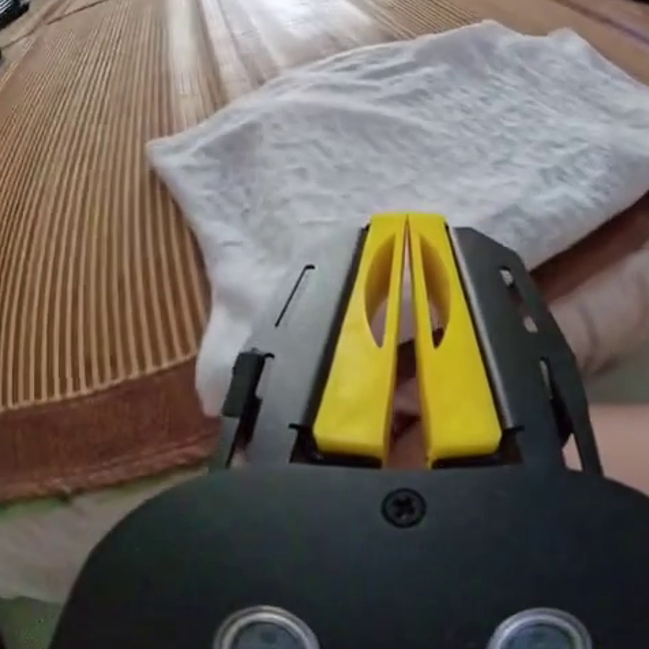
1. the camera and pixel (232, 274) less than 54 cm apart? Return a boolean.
True
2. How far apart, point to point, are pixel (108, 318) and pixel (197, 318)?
9 cm
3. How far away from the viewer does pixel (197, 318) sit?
31 cm
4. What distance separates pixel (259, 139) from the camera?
40 cm
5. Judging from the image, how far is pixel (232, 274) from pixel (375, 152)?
20 cm
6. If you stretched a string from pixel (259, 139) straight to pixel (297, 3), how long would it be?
51 cm
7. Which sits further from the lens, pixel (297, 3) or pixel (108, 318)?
Pixel (297, 3)
